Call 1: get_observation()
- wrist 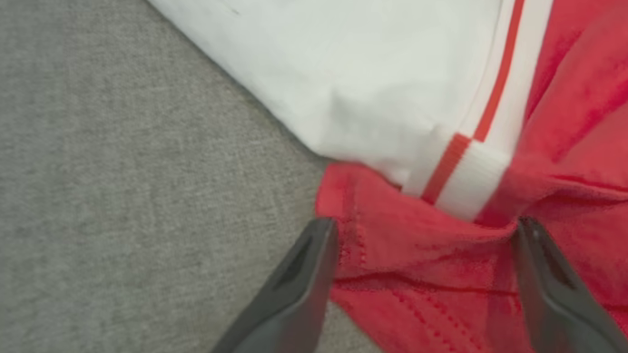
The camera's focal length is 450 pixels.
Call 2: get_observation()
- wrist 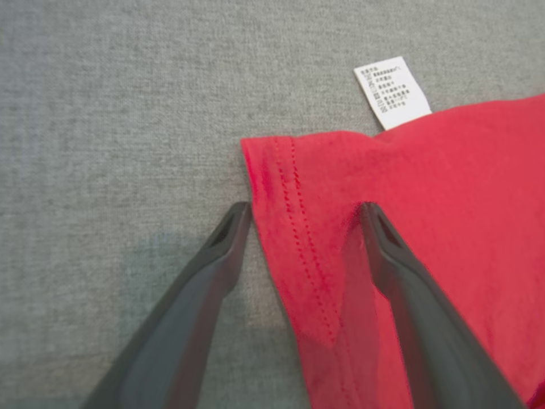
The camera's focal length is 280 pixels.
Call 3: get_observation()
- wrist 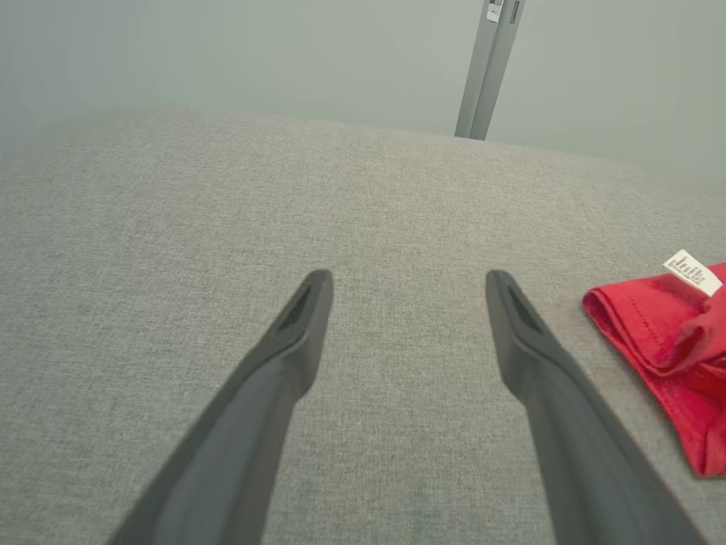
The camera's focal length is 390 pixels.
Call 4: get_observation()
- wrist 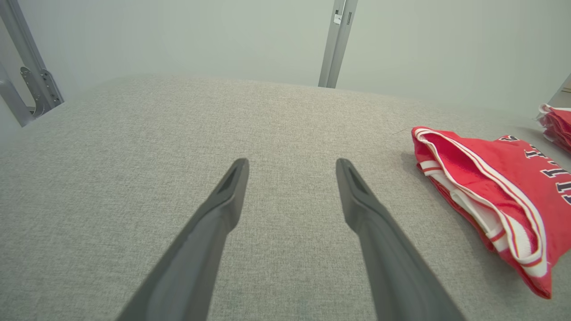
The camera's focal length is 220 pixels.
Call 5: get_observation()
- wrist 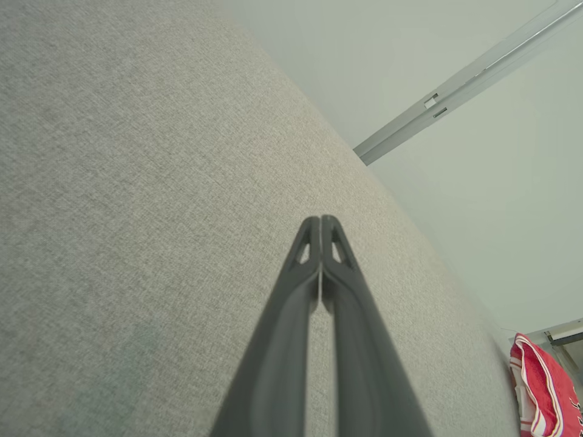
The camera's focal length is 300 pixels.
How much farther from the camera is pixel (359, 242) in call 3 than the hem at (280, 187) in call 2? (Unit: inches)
6.3 in
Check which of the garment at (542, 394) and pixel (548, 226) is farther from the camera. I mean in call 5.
pixel (548, 226)
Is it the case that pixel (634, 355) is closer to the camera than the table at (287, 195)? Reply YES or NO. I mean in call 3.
YES
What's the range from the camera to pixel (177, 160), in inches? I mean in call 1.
4.7 in
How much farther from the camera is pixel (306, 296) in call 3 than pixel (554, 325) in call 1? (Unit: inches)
1.0 in
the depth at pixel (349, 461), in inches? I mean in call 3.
6.6 in
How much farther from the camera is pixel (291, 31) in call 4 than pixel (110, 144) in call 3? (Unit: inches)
13.4 in
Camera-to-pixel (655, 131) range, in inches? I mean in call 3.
28.8 in
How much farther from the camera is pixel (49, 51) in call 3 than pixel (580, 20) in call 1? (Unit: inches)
22.3 in
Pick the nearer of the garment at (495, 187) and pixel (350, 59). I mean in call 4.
the garment at (495, 187)
